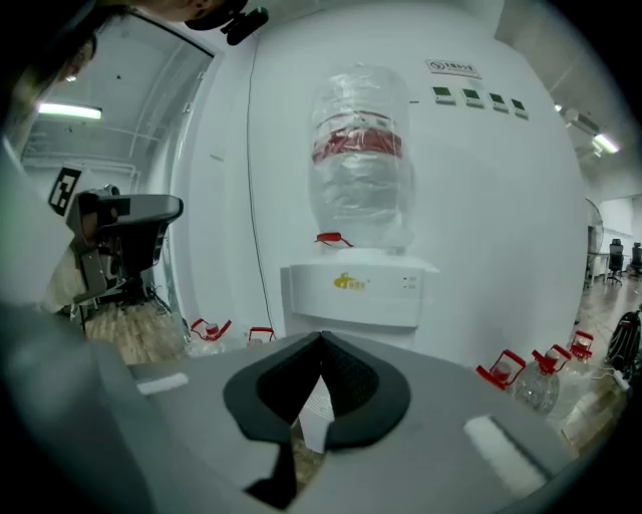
Query: Measure how far the spot at pixel (339, 285) and the spot at pixel (450, 260) are from each other. I need it in cm. Tell me briefly.
Result: Approximately 40.2 centimeters.
Query: Can you see a big bottle? (Y/N)
Result: Y
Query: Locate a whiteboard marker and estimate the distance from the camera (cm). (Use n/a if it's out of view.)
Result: n/a
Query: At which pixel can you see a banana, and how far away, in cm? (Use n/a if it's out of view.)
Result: n/a
